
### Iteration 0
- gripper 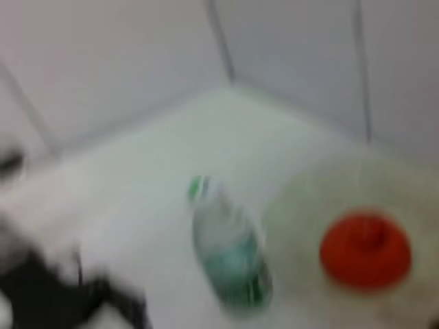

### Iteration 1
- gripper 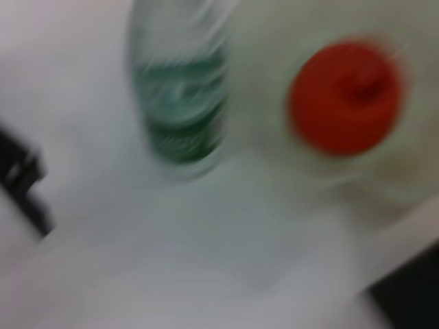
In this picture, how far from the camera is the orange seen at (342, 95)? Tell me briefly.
Roughly 28.7 cm.
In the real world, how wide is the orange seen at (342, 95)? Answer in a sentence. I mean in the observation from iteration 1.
I'd put it at 8.0 cm.
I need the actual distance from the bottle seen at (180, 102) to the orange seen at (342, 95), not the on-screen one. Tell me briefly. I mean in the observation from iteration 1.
About 11.8 cm apart.
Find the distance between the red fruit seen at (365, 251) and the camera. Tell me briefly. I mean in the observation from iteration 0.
Looks like 38.7 cm.
